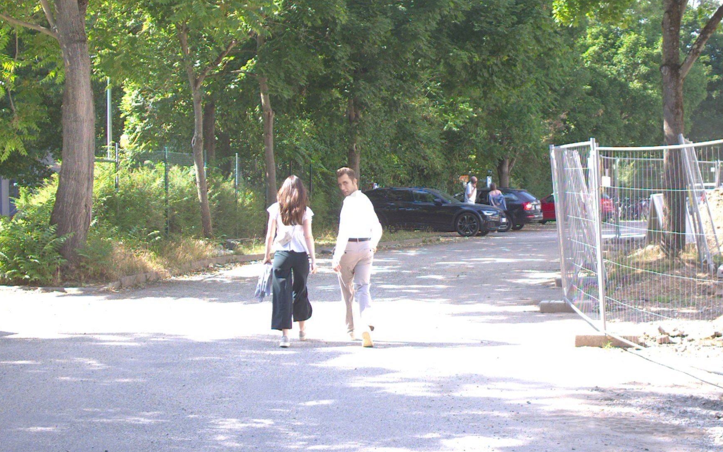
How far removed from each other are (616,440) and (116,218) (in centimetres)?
1609

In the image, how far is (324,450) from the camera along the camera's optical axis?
858cm

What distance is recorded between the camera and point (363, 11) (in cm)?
3108

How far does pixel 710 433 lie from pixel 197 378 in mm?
4338

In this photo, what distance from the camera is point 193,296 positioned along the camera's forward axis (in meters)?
19.8

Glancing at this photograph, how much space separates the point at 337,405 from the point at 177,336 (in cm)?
486

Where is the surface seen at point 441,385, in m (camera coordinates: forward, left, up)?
(11.29, -0.64, -1.26)

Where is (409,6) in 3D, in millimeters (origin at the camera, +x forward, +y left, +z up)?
(31900, -1087, 4904)

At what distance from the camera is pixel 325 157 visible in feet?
137

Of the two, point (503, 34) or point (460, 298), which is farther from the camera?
point (503, 34)

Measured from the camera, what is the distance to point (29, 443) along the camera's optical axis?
8.65m

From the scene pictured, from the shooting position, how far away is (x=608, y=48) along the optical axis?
6732 centimetres

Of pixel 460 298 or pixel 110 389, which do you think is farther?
pixel 460 298

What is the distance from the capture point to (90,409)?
9992 millimetres

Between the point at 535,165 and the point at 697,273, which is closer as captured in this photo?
the point at 697,273

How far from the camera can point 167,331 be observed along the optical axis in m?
15.2

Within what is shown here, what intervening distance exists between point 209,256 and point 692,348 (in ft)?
43.0

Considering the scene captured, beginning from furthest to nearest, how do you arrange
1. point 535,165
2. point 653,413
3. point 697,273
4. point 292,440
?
point 535,165
point 697,273
point 653,413
point 292,440

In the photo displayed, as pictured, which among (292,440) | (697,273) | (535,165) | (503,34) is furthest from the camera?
(535,165)

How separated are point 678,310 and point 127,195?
34.4ft

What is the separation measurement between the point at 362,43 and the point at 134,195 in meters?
8.96

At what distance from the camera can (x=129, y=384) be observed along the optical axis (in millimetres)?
11286

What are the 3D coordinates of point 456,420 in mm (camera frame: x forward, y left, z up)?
(9730, -654, -1322)
